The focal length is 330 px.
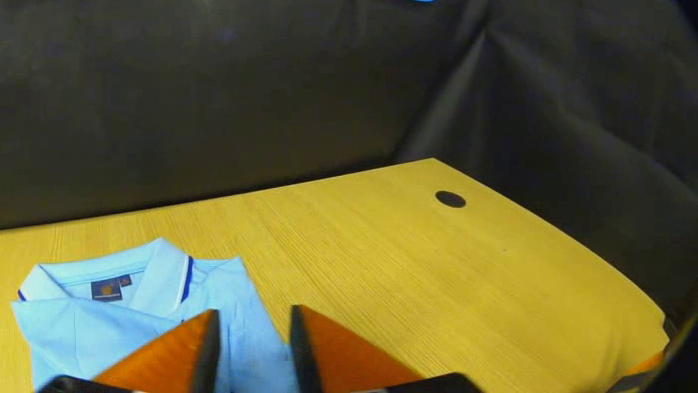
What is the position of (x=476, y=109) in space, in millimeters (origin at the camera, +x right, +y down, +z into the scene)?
(274, -192, 603)

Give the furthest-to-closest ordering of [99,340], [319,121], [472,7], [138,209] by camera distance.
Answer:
1. [472,7]
2. [319,121]
3. [138,209]
4. [99,340]

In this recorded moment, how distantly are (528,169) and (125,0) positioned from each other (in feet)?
2.224

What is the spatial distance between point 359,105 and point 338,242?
0.231 meters

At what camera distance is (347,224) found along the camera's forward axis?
0.359m

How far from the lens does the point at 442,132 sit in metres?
0.571

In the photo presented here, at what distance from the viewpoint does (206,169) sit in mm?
338

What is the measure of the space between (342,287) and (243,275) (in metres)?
0.089

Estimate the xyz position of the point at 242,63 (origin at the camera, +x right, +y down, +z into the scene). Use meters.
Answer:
(-0.106, -0.161, 0.298)

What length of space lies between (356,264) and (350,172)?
223 mm

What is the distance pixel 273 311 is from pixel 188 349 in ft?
0.475

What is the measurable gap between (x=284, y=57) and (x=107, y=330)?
0.355 meters

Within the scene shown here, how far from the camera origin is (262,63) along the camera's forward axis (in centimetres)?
31.3

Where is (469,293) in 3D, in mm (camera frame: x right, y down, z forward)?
(127, 107, 294)

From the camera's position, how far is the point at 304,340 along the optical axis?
0.392ft

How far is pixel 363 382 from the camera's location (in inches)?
3.46

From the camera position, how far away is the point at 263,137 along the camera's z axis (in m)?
0.365

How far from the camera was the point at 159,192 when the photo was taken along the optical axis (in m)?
0.314

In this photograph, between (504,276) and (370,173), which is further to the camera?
(370,173)

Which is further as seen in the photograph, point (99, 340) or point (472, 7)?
point (472, 7)

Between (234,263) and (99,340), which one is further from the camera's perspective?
(234,263)

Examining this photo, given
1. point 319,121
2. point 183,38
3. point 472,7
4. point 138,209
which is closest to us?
point 183,38

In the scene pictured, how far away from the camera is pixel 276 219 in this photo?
349mm
